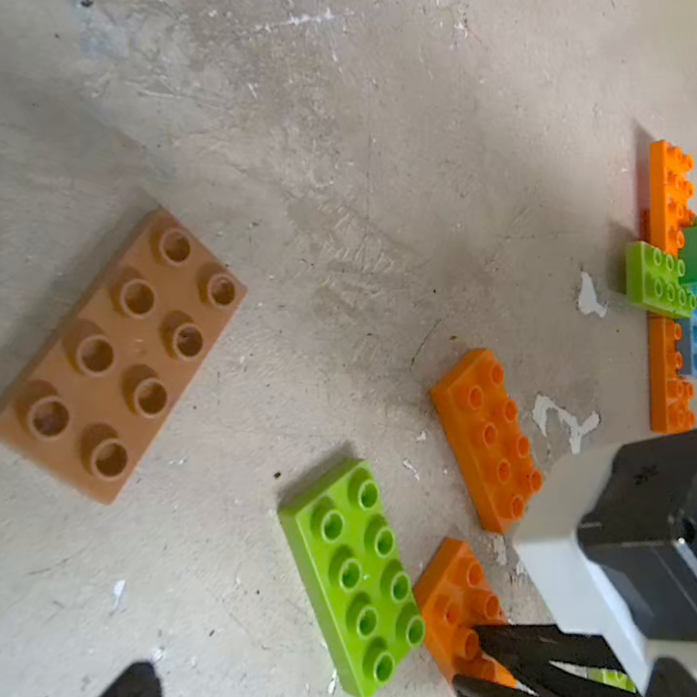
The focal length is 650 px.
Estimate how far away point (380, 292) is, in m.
0.233
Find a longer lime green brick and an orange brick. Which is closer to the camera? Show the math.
Longer lime green brick: at (338, 531), depth ~ 19.6 cm
Orange brick: at (473, 403), depth ~ 24.8 cm
Compare the depths: 19.6 < 24.8
Closer to the camera: longer lime green brick
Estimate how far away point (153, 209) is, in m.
0.174
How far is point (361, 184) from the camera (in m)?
0.229
